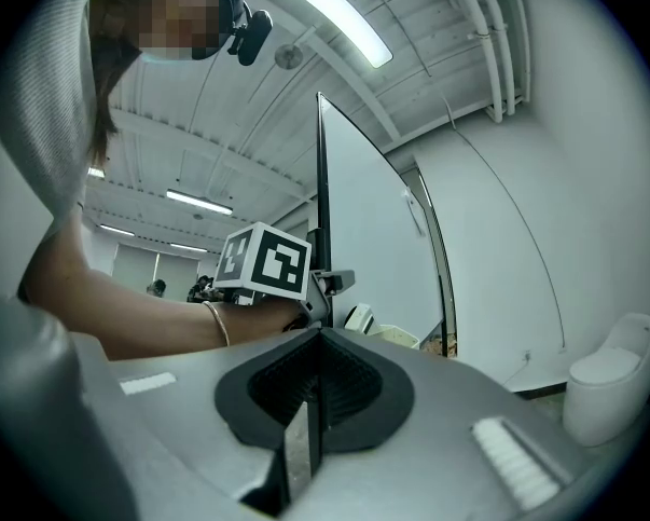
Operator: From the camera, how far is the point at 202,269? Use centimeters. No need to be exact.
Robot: Approximately 411 cm
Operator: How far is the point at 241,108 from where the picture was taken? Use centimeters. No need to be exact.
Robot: Approximately 110 cm
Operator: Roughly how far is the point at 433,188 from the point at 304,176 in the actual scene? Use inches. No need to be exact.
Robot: Approximately 67 in
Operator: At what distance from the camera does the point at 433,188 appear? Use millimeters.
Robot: Approximately 1292 mm
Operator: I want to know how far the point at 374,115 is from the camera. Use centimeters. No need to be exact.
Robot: Approximately 128 cm
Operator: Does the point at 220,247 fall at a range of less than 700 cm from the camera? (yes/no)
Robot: Yes
